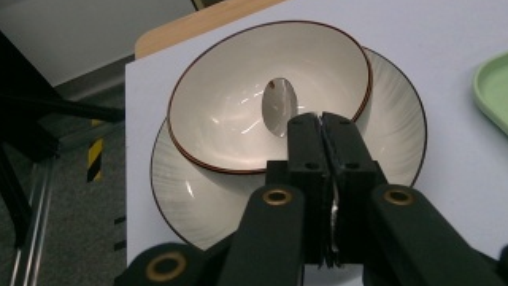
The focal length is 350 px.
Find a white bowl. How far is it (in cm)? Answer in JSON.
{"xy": [300, 51], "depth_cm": 22.2}
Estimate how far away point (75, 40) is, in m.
1.240
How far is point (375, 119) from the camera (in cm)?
23.3
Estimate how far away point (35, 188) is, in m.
1.115
